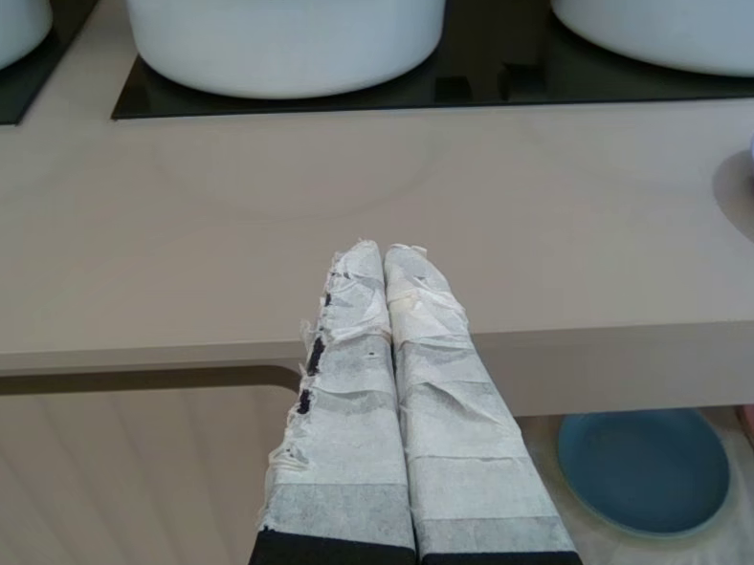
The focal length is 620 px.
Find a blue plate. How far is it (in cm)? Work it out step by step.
Position in the image: (641, 459)
Endpoints: (566, 478), (729, 469)
Size in pixels = √((729 − 566)² + (478 − 469)²) = 163 px
Real size ≈ 18.6 cm
Distance from the camera = focal length × real size / size in pixels = 620 × 18.6 / 163 = 70.7 cm
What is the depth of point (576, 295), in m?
0.38
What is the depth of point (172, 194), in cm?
46.4
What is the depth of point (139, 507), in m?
0.47
